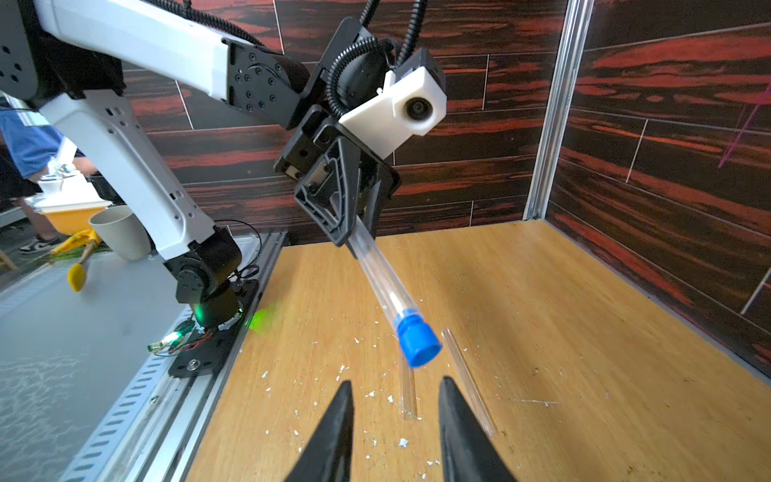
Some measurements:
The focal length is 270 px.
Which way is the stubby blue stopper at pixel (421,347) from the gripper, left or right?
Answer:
right
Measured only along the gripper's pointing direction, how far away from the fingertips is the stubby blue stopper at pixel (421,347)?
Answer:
around 2.2 cm
